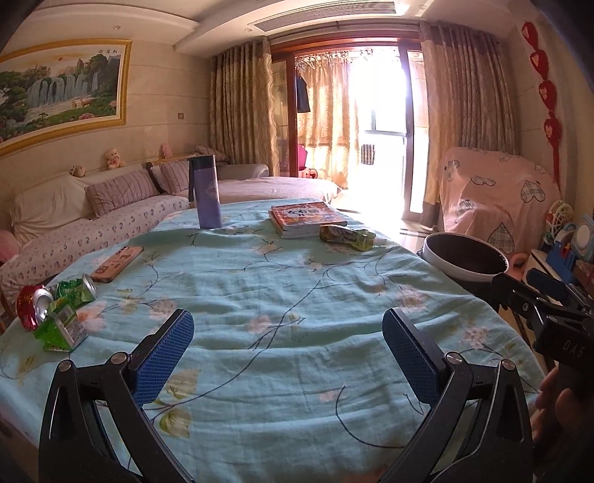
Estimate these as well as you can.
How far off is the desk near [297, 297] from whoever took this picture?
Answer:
It's 0.312 meters away.
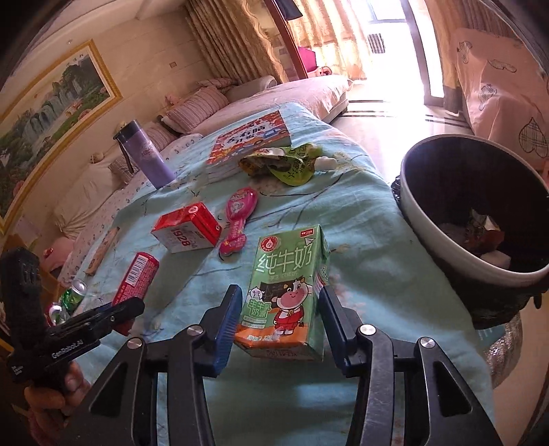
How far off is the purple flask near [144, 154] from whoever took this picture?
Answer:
It's 0.392 meters away.
